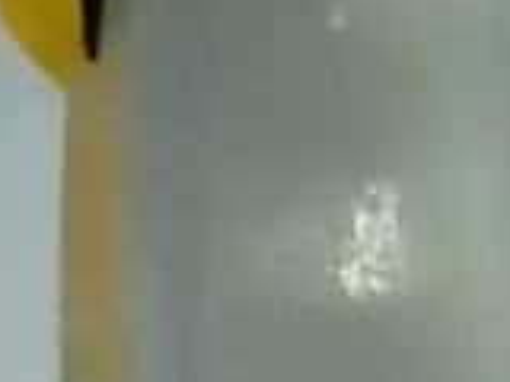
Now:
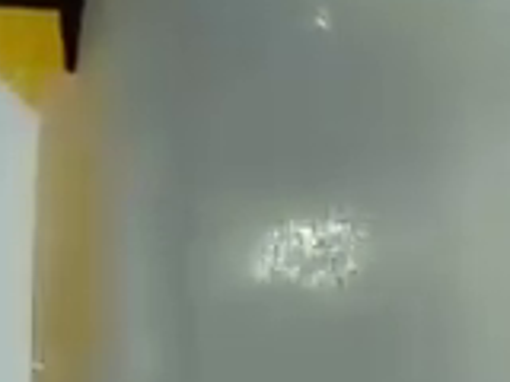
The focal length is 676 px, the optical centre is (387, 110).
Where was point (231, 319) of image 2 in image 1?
out of view
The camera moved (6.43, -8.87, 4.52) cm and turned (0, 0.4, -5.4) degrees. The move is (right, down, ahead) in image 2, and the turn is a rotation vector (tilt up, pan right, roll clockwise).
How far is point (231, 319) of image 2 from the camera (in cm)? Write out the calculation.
In image 1: out of view, so can't triangulate
Depth by eye ≈ 13.2 cm
